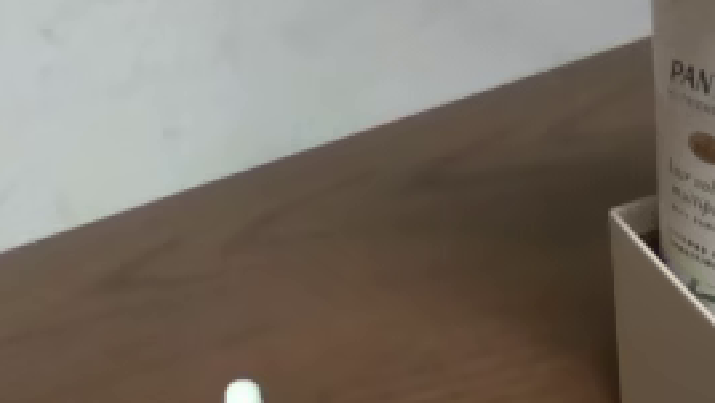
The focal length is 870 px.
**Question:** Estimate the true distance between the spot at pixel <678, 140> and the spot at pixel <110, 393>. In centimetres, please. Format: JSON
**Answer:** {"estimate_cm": 28.6}

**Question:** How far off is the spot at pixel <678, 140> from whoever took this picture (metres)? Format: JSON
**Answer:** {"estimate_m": 0.264}

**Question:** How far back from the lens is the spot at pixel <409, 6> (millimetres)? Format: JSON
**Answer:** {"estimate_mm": 613}

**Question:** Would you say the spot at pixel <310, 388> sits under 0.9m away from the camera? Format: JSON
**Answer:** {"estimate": true}

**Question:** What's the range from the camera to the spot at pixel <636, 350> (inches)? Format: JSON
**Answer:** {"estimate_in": 12.0}

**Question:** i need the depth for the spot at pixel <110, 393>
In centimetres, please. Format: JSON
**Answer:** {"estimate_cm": 41.8}

